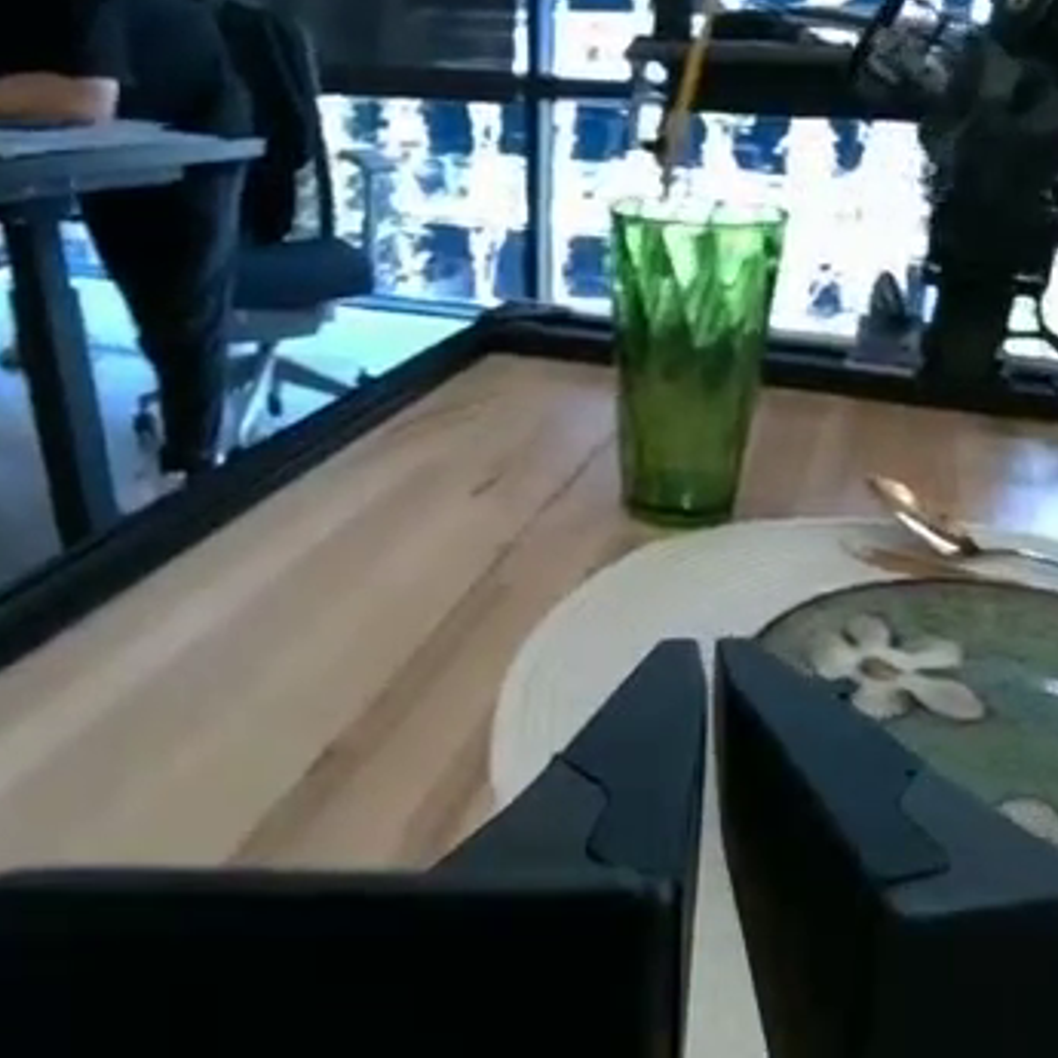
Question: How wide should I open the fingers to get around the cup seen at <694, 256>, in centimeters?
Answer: 7.0 centimeters

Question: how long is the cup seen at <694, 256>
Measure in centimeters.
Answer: 16.2 centimeters

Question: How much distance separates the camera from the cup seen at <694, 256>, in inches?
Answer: 18.2 inches

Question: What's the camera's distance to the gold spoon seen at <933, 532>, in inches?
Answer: 19.5 inches

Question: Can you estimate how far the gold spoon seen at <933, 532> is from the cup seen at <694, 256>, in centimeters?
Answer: 18.0 centimeters

